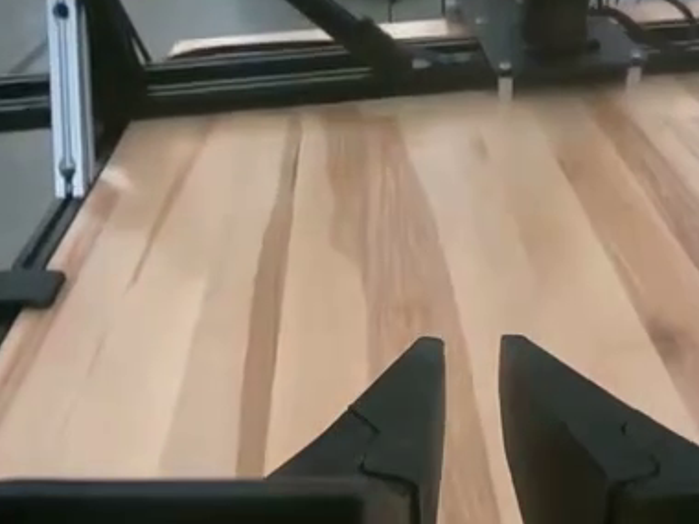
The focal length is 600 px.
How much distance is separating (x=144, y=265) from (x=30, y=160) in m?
0.245

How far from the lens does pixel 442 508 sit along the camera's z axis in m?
0.222

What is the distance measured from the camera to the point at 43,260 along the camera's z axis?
1.211 ft

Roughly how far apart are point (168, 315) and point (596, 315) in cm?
21.9

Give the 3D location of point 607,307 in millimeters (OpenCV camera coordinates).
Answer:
(129, 23, 286)

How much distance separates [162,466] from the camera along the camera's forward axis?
0.253 meters

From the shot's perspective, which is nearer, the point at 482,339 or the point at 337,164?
the point at 482,339

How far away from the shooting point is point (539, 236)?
334 mm

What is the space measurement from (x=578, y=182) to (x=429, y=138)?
0.377 ft

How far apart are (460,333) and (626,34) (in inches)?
14.04

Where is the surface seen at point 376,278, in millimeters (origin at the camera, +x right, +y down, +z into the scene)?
(15, 9, 324)

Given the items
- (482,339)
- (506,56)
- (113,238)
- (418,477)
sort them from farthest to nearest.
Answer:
(506,56)
(113,238)
(482,339)
(418,477)

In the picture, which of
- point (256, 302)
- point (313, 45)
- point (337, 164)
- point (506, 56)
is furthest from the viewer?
point (313, 45)

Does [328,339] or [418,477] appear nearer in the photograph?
[418,477]

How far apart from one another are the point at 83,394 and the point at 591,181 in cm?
31.0

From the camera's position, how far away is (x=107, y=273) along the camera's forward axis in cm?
35.6

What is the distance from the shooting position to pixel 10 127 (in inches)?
20.05

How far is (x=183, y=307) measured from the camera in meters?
0.325

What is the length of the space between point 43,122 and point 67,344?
26.7 cm

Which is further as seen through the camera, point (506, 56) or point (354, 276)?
point (506, 56)

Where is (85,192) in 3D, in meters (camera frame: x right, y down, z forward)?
(-0.178, -0.048, 0.425)

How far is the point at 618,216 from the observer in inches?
13.40

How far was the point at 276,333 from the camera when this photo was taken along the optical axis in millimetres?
302
